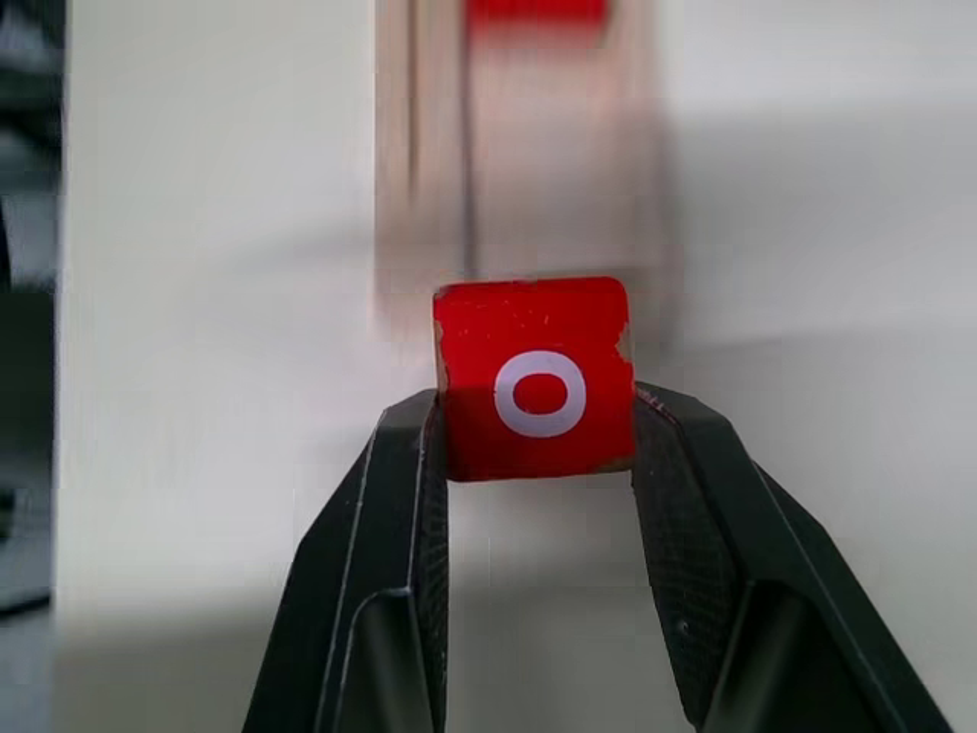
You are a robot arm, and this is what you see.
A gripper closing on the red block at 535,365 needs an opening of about 31mm.
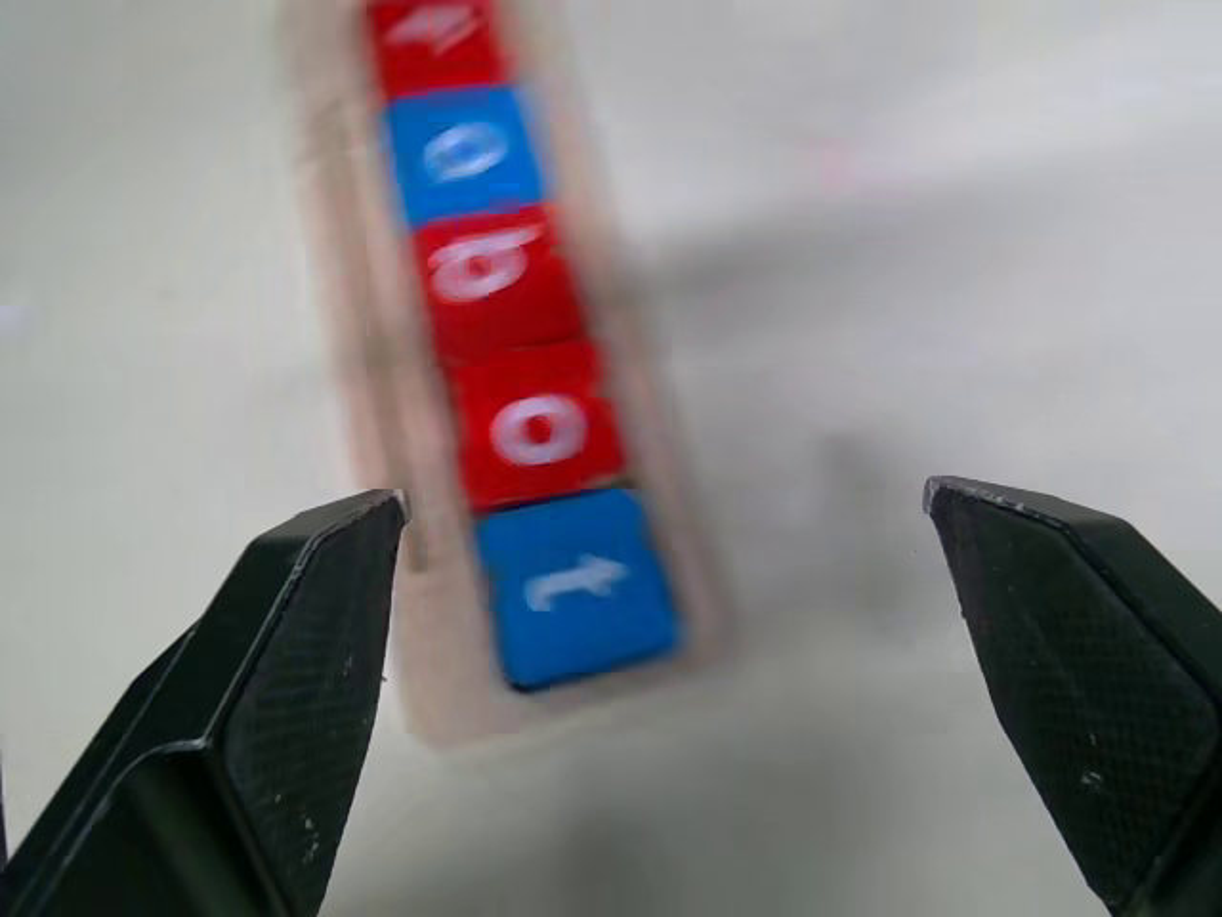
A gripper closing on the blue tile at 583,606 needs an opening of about 35mm.
